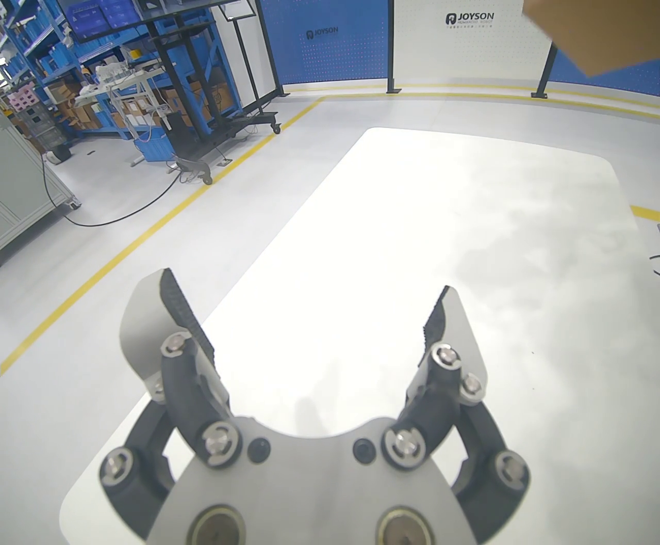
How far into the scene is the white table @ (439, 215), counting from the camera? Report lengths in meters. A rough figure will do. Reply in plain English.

The scene depth at the white table @ (439, 215) is 0.5 m.

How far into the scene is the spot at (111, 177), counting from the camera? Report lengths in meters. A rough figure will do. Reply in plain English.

The scene depth at the spot at (111, 177) is 2.5 m.

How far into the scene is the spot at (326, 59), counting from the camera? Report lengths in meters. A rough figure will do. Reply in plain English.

The scene depth at the spot at (326, 59) is 2.8 m.

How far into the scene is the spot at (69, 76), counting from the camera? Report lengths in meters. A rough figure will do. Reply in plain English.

The scene depth at the spot at (69, 76) is 3.1 m.

